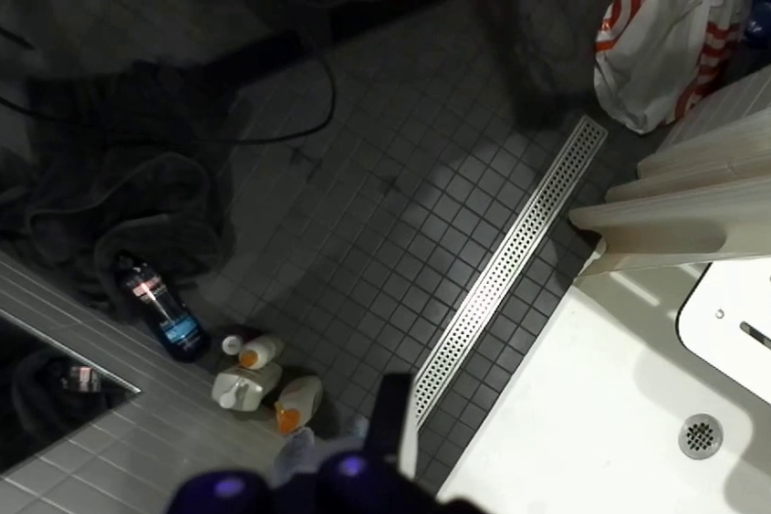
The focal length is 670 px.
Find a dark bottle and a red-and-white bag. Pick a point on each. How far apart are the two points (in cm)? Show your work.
Dark bottle: at (166, 310), depth ≈ 136.6 cm
Red-and-white bag: at (650, 64), depth ≈ 141.3 cm
Difference in the image plane ≈ 112.7 cm
Depth difference = 141.3 − 136.6 = 4.7 cm
Distance = √(difference in the image plane² + depth difference²) = √(112.7² + 4.7²) = 112.8 cm
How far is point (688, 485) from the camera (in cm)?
165.6
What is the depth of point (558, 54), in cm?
147.7
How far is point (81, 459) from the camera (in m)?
0.836
